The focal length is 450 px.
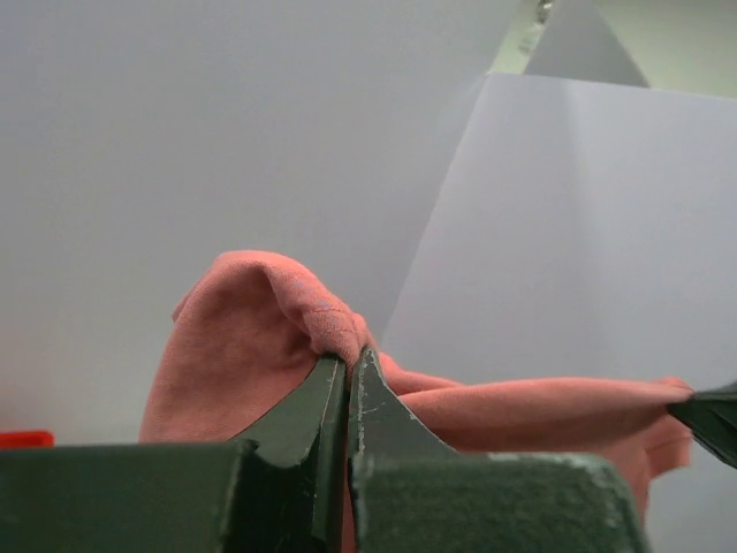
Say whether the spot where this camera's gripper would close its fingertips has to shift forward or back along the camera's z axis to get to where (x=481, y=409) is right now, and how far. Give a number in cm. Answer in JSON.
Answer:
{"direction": "forward", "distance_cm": 2.9}

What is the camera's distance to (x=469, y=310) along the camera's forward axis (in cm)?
103.6

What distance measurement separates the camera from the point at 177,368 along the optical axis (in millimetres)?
157

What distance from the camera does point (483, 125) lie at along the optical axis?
105.3cm

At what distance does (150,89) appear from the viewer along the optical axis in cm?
61.1

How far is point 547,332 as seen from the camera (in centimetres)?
90.6

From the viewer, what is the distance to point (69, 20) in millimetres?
528

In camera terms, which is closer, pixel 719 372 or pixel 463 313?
pixel 719 372

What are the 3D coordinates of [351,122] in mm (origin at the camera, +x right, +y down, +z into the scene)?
(-46, -297, 846)

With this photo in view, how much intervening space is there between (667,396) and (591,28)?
1118 millimetres

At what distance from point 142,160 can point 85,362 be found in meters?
0.338

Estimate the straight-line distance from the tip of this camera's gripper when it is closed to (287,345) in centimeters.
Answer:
2.5

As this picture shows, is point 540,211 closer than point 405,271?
Yes

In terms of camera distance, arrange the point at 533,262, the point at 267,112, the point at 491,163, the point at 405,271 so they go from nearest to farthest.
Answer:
the point at 267,112 → the point at 533,262 → the point at 491,163 → the point at 405,271

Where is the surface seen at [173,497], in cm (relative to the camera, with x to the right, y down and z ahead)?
(-1.4, 1.5, 3.1)

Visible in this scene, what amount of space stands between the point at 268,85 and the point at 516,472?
2.552 ft

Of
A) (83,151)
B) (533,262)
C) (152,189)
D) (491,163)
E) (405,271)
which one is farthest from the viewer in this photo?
(405,271)

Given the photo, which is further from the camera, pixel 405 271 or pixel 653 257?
pixel 405 271

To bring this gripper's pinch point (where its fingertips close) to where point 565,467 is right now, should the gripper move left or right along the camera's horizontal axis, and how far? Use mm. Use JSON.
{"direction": "right", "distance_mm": 22}

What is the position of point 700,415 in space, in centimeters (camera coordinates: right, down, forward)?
(28.2, 11.7, 38.6)

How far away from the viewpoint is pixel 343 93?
31.83 inches

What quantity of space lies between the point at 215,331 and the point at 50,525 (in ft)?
0.431

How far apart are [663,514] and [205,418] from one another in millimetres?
857

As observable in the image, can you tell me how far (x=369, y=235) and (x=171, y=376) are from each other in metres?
0.861

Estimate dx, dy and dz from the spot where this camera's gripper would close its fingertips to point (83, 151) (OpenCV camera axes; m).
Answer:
(-0.383, -0.196, 0.445)

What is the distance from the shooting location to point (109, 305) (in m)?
0.703

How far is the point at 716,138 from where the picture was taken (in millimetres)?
743
